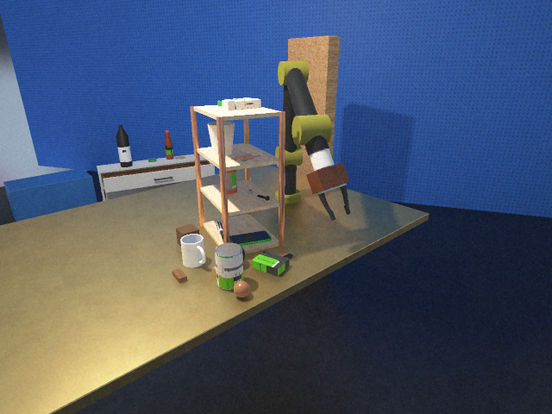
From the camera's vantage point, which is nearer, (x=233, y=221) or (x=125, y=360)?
(x=125, y=360)

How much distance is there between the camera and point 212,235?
1262mm

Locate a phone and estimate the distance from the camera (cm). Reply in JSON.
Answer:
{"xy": [250, 238], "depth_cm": 122.6}

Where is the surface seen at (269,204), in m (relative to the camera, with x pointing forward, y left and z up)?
(1.149, 0.021, 0.007)

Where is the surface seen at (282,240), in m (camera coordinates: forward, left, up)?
(1.205, -0.021, -0.110)

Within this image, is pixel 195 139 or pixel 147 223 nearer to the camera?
pixel 195 139

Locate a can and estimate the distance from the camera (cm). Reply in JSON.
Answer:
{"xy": [228, 265], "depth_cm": 95.0}

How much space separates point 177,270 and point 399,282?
5.981 ft

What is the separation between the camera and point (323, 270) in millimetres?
1089

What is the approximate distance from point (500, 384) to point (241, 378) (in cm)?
118.1

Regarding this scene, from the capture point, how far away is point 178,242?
3.997 ft

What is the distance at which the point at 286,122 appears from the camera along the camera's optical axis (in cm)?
145.0

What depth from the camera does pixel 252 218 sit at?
1.400 metres

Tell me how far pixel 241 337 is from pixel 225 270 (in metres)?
1.135

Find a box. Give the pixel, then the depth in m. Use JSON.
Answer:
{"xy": [246, 103], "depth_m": 1.120}

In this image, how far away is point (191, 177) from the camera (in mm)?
2826

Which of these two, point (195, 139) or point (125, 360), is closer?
point (125, 360)

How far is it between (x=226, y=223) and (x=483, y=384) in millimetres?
1465

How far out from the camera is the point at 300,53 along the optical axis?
2170 millimetres

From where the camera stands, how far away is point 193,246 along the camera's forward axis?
1063mm
